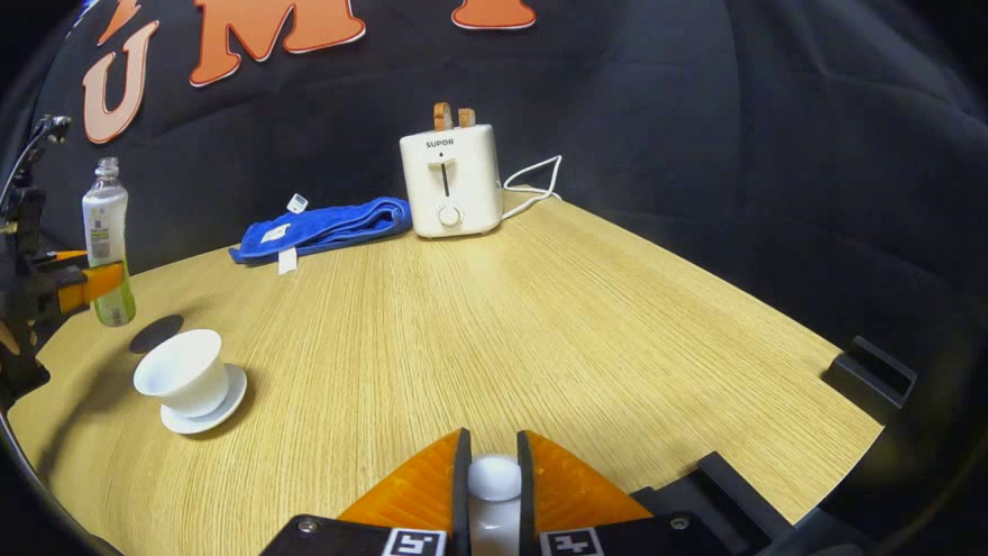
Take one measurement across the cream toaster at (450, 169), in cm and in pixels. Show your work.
Physical size ≈ 13.4 cm
Edges: (404, 177), (496, 162)
Size in pixels = √((496 − 404)² + (177 − 162)²) = 93 px
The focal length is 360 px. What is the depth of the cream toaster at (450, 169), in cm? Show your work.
Distance = focal length × physical size ÷ size in pixels = 360 × 13.4 ÷ 93 = 51.9 cm
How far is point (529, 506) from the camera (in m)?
0.085
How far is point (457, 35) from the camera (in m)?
0.564
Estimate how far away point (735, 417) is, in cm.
16.1
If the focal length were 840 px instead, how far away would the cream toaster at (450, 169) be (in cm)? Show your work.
Distance = focal length × physical size ÷ size in pixels = 840 × 13.4 ÷ 93 = 121.0 cm
